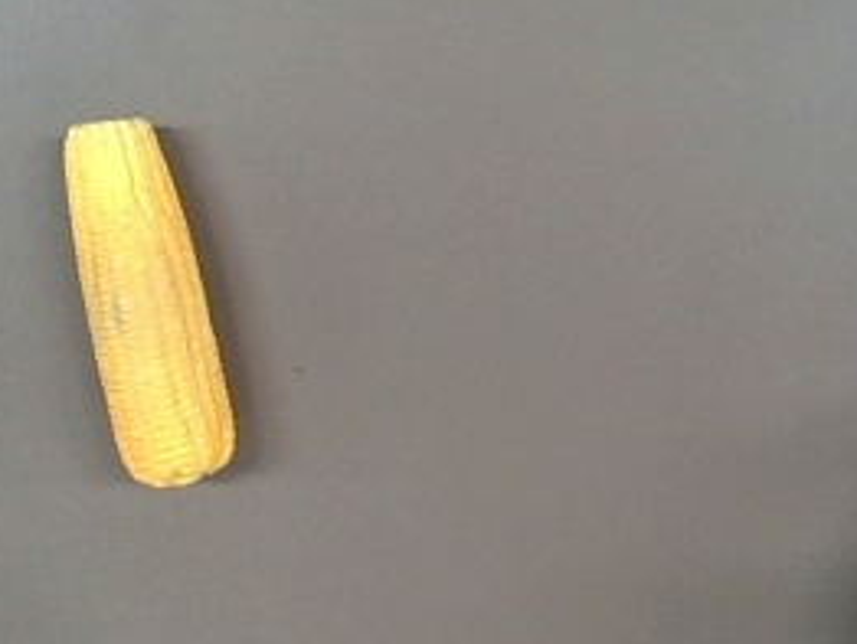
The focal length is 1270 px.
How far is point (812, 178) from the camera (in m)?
0.548
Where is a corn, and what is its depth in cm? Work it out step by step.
Position in the image: (139, 276)
Edge pixels: (104, 122), (186, 483)
Apparent span = sqrt((186 - 104)**2 + (483 - 122)**2) = 370 px
Actual span ~ 15.1 cm
Distance from the camera = focal length * actual span / apparent span = 1270 * 15.1 / 370 = 51.8 cm
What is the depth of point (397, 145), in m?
0.544
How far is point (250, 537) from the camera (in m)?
0.573
